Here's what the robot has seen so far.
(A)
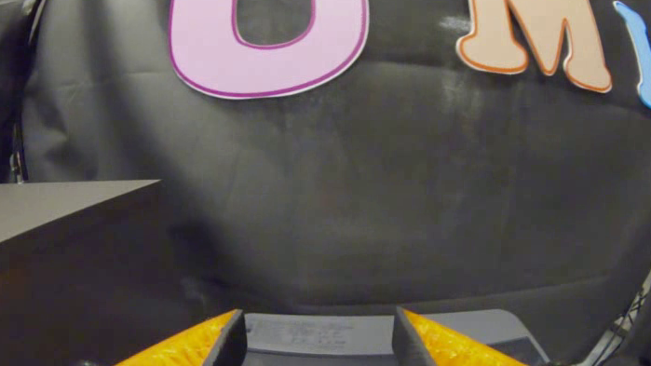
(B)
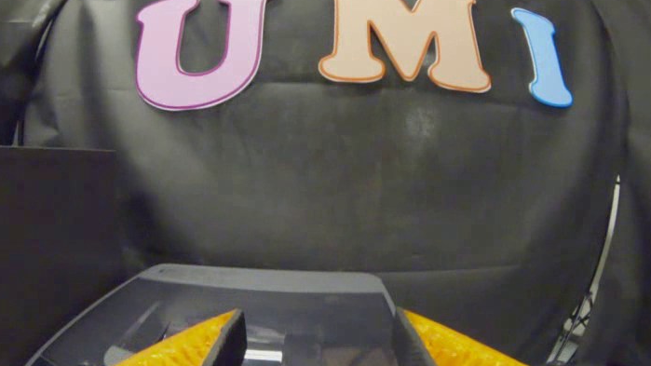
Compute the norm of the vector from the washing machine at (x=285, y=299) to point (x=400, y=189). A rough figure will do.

Best guess: 0.29 m.

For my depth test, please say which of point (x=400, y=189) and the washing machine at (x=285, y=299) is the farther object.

Probably point (x=400, y=189).

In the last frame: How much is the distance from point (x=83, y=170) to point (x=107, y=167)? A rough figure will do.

It comes to 0.06 m.

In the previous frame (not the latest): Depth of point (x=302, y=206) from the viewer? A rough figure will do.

The depth is 0.39 m.

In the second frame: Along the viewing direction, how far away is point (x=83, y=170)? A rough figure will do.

Point (x=83, y=170) sits about 0.30 m away.

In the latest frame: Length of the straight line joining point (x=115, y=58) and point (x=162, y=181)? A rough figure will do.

I'd say 0.33 m.

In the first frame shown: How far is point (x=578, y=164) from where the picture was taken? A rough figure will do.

The depth is 0.36 m.

